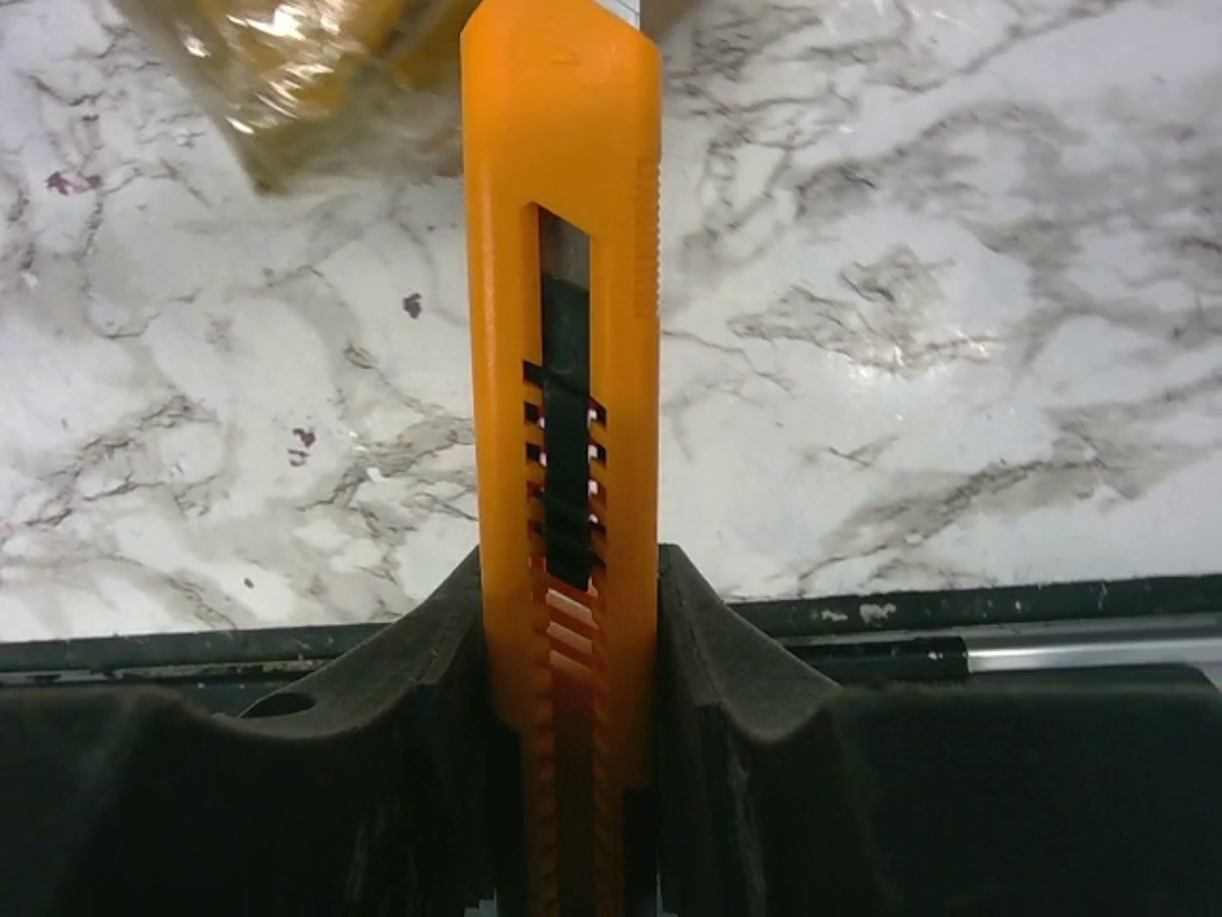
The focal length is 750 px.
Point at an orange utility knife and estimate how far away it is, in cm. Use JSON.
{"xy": [562, 75], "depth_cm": 7.8}
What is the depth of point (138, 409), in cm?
32.7
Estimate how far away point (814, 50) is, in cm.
23.4
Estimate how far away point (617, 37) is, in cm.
7.9
